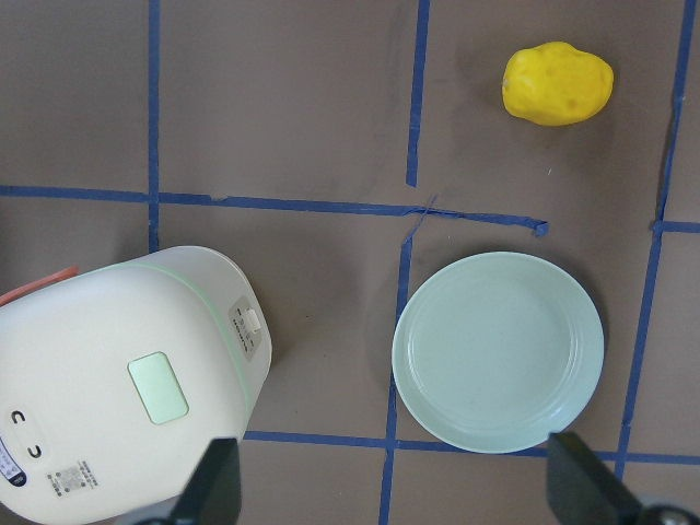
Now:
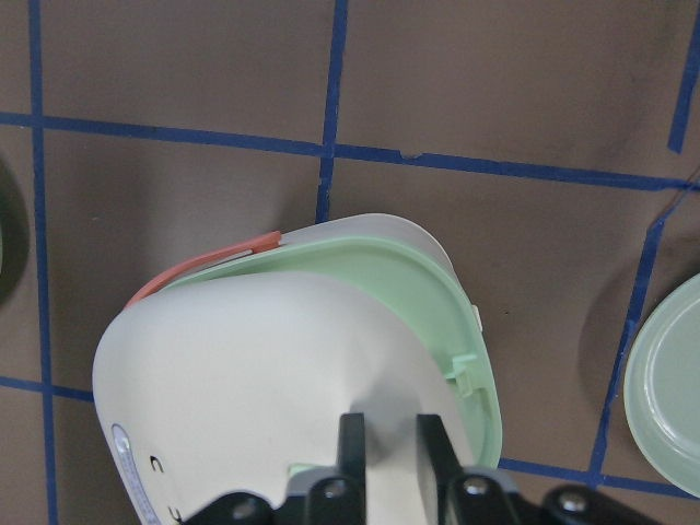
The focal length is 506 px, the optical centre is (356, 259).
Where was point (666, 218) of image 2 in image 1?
[413, 235]
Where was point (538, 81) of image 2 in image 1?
[307, 139]
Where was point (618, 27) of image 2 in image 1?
[359, 98]
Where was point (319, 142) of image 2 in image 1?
[146, 192]
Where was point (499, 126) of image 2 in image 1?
[282, 173]
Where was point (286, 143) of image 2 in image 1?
[119, 194]
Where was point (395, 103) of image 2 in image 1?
[202, 159]
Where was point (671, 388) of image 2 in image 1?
[432, 365]
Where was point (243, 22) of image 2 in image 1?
[76, 101]
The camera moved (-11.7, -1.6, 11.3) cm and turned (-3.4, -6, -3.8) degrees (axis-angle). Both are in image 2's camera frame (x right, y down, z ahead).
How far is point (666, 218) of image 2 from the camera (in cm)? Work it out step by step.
In image 1: (413, 235)
Lens distortion: small
Without the rotation = (413, 235) rotated by (3.4, 6, 3.8) degrees = (470, 210)
Parallax in x = 470 - 666 = -196 px
Pixels from centre = 470 - 356 = 114 px
Depth = (focal length * move right - pixels from centre * move ahead) / parallax = (506 * (-11.7) - 114 * 11.3) / (-196) = (-5920.2 - 1288.2) / (-196) = -7208.4 / (-196) = 36.8 cm
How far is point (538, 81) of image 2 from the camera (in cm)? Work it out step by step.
In image 1: (307, 139)
Lens distortion: small
Without the rotation = (307, 139) rotated by (3.4, 6, 3.8) degrees = (369, 106)
Parallax in x = 369 - 538 = -169 px
Pixels from centre = 369 - 356 = 13 px
Depth = (focal length * move right - pixels from centre * move ahead) / parallax = (506 * (-11.7) - 13 * 11.3) / (-169) = (-5920.2 - 146.9) / (-169) = -6067.1 / (-169) = 35.9 cm
